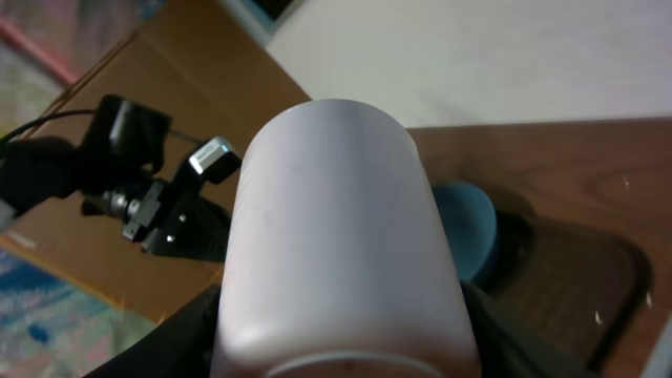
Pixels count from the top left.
How much depth separates point (x=610, y=62) from point (x=295, y=26)? About 411 mm.
Looking at this photo, is point (x=558, y=145) or point (x=596, y=272) farther from where the picture was taken? Point (x=558, y=145) sits farther back.
Compare the depth of point (x=104, y=62) and point (x=473, y=303). Which is farther? Point (x=104, y=62) is farther.
